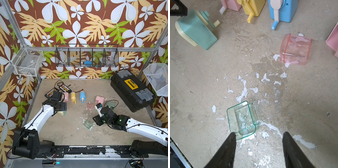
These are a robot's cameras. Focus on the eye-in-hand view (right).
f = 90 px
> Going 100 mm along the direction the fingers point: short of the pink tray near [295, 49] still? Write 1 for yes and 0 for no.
1
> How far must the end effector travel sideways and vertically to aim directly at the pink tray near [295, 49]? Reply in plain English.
Needs 77 mm to the right and 59 mm up to point at the pink tray near [295, 49].
